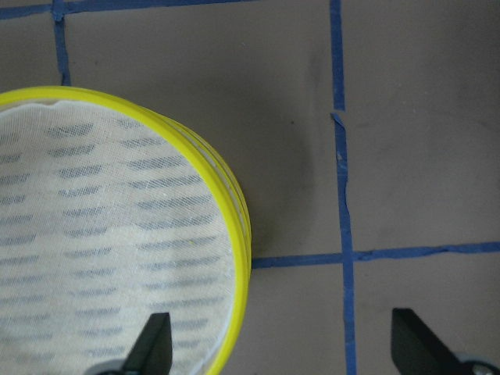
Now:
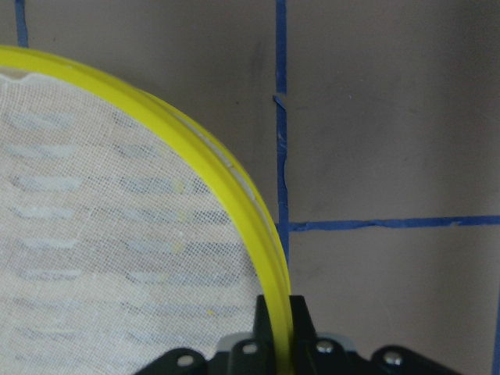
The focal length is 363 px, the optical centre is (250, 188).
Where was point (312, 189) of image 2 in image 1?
[376, 213]
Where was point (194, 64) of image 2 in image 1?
[244, 83]
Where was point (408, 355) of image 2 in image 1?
on the gripper
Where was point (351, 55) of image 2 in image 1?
[414, 66]
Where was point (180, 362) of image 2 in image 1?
on the gripper
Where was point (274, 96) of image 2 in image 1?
[332, 114]
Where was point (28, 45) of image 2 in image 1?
[69, 69]
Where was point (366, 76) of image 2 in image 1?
[432, 88]
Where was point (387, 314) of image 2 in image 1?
[466, 351]
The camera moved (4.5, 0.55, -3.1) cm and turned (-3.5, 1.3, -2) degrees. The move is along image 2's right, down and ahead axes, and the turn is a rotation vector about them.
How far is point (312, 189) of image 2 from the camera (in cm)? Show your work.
In image 1: (376, 213)
Lens distortion: small
Corrected for the turn = (376, 213) rotated by (3.5, -1.3, 2) degrees = (366, 195)
Shift in x = 366 − 312 = 54 px
Pixels from centre = 366 − 250 = 116 px
Depth = (focal length × move right − pixels from centre × move ahead) / shift = (363 × 4.5 − 116 × (-3.1)) / 54 = (1633.5 − (-359.6)) / 54 = 1993.1 / 54 = 36.9 cm
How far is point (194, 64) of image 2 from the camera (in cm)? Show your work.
In image 1: (244, 83)
Lens distortion: small
Corrected for the turn = (244, 83) rotated by (3.5, -1.3, 2) degrees = (240, 58)
Shift in x = 240 − 194 = 46 px
Pixels from centre = 240 − 250 = -10 px
Depth = (focal length × move right − pixels from centre × move ahead) / shift = (363 × 4.5 − (-10) × (-3.1)) / 46 = (1633.5 − 31) / 46 = 1602.5 / 46 = 34.8 cm
